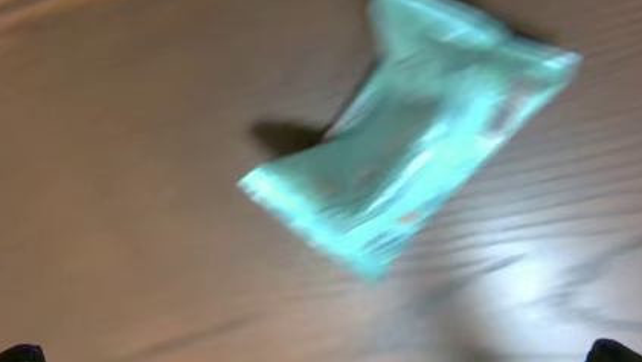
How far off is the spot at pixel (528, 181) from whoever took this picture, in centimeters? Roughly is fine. about 24 cm
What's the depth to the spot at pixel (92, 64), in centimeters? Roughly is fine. about 23 cm
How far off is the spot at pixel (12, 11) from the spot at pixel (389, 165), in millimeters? about 188 mm
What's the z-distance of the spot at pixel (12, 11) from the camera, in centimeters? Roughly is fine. about 22 cm
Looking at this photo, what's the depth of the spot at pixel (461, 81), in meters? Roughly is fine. about 0.18 m
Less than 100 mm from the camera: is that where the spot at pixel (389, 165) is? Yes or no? no
